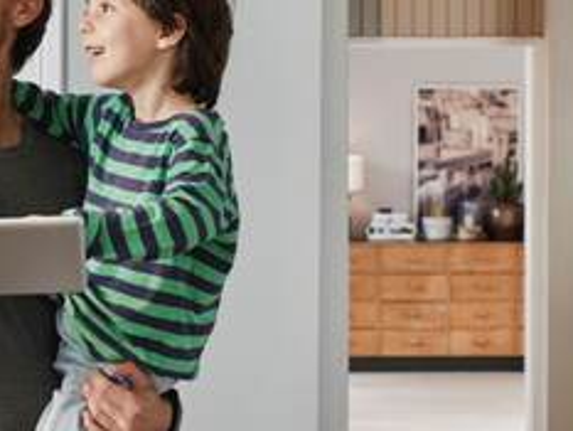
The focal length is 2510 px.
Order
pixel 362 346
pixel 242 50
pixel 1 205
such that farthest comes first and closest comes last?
1. pixel 362 346
2. pixel 242 50
3. pixel 1 205

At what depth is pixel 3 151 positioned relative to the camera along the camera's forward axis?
2.30 metres

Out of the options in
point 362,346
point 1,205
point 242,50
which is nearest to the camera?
point 1,205

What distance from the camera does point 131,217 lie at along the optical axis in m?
2.26

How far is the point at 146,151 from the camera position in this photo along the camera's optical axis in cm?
236

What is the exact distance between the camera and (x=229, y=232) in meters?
2.38

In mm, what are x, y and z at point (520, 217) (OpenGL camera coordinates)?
(1133, -12, -12225)

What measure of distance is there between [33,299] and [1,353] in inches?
2.4

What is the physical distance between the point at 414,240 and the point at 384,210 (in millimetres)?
276

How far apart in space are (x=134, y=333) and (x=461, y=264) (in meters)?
9.67

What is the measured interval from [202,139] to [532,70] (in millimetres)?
6035

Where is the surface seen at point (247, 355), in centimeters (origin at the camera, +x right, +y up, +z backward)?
(-8, -28, -508)

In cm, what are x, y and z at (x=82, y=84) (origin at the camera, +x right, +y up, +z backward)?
(-40, 26, -492)

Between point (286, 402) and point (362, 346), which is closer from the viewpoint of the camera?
point (286, 402)

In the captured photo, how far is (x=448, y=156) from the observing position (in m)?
12.6

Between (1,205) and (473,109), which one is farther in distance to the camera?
(473,109)

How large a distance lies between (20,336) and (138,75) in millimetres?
278

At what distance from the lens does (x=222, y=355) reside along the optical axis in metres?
5.07

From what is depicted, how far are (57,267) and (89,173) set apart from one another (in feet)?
0.81

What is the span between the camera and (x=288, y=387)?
510 cm

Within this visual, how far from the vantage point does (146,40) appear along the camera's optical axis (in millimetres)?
2380

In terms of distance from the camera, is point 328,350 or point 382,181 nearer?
point 328,350

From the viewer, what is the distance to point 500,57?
12677mm
